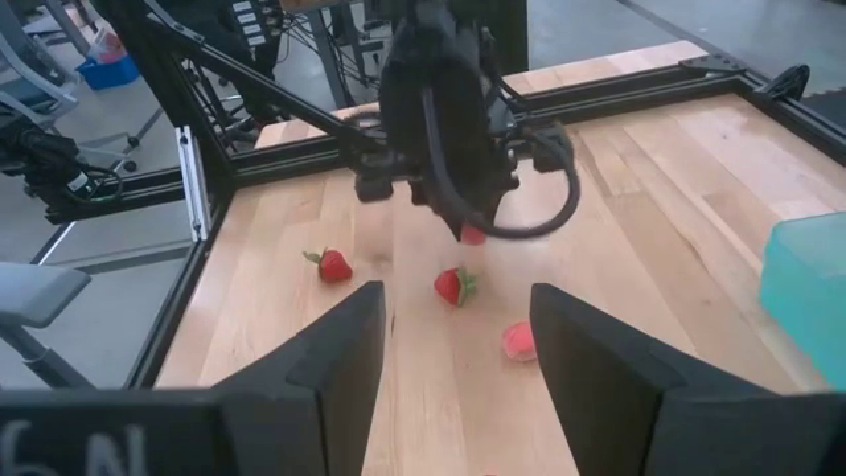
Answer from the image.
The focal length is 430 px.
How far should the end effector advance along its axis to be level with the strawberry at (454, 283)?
The strawberry at (454, 283): 257 mm.

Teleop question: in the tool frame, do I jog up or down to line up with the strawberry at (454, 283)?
Shift down.

